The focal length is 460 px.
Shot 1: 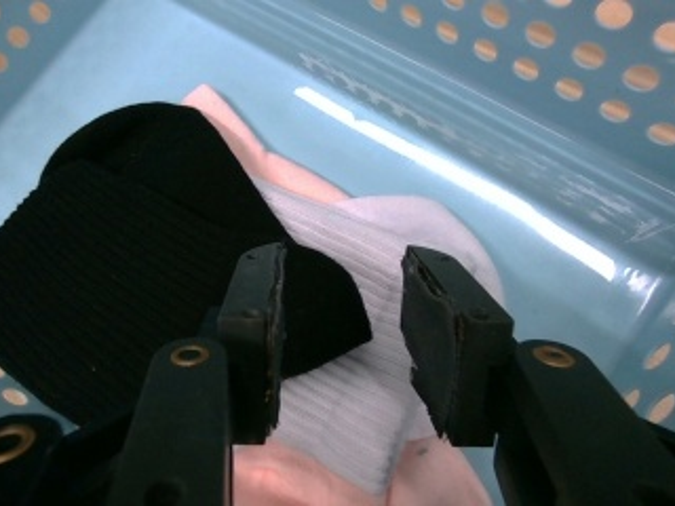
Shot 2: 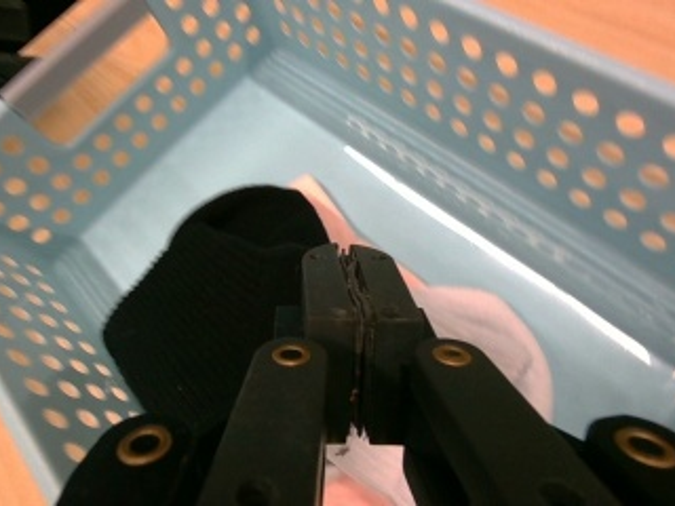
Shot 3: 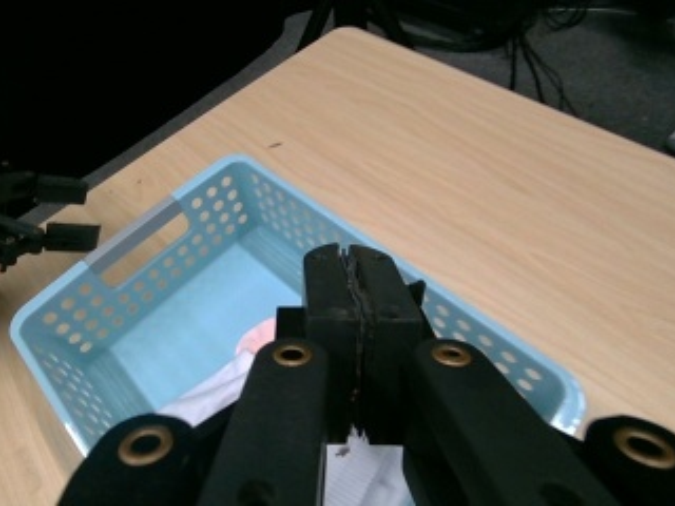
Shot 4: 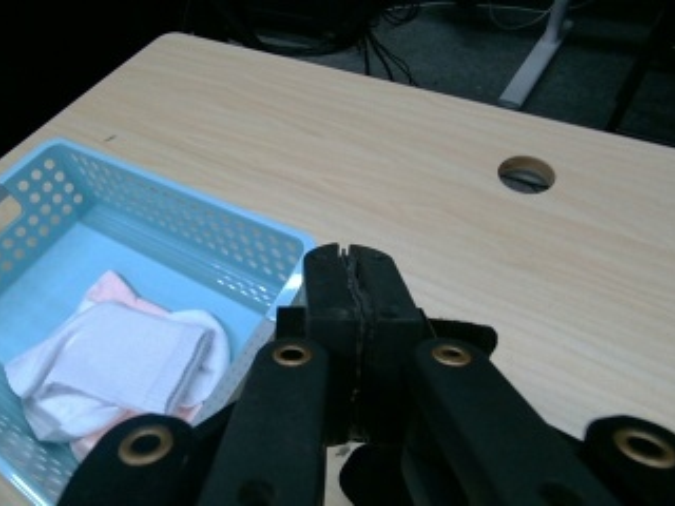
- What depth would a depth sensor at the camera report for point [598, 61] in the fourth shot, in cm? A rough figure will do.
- about 156 cm
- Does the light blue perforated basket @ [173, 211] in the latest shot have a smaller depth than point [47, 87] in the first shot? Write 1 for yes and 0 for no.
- 0
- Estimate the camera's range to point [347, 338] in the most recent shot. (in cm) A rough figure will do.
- about 8 cm
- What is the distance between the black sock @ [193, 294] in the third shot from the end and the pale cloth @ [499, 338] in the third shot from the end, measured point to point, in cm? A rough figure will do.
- about 13 cm
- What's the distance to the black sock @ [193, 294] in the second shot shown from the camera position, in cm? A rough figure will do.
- about 20 cm
